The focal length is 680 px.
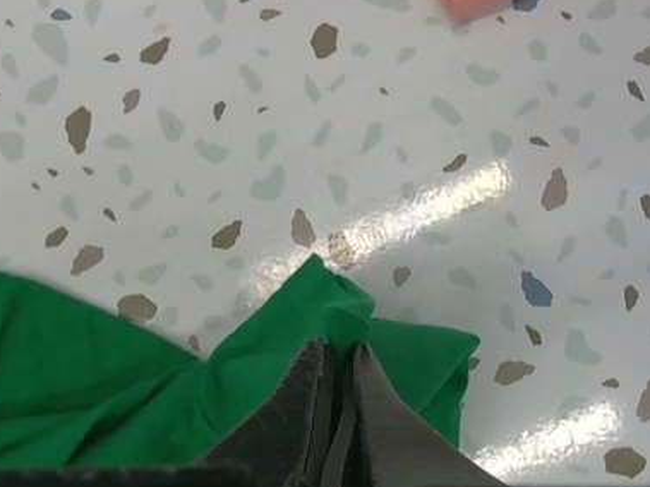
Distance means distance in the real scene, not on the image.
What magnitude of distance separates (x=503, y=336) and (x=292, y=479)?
29.0 centimetres

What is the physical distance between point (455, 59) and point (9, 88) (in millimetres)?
242

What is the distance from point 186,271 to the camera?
0.36 meters

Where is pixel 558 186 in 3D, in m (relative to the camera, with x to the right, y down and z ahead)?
(0.122, -0.030, 0.352)

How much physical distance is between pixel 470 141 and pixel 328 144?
0.07 m

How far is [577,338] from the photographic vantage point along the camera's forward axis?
1.130 feet

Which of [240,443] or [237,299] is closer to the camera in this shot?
[240,443]

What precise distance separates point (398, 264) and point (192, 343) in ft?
0.38

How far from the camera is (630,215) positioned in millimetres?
348

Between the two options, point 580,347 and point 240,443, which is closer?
point 240,443

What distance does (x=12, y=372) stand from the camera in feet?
1.17

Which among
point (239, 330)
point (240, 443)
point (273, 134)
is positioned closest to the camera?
point (240, 443)

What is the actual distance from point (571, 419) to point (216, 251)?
0.20 metres

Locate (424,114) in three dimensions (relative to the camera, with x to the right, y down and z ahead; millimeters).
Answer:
(53, -68, 359)

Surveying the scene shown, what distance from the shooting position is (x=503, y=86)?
358 millimetres

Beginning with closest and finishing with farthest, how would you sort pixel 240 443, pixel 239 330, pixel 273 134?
pixel 240 443, pixel 239 330, pixel 273 134

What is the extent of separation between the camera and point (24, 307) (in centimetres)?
35.9

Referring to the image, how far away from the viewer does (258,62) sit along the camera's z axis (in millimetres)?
367

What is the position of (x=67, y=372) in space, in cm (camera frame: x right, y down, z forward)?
(-13.5, 6.8, 35.4)

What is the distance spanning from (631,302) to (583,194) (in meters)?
0.06

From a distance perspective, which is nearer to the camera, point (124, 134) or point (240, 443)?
point (240, 443)

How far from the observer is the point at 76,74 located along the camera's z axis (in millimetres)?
373

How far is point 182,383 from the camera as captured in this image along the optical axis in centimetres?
33.5
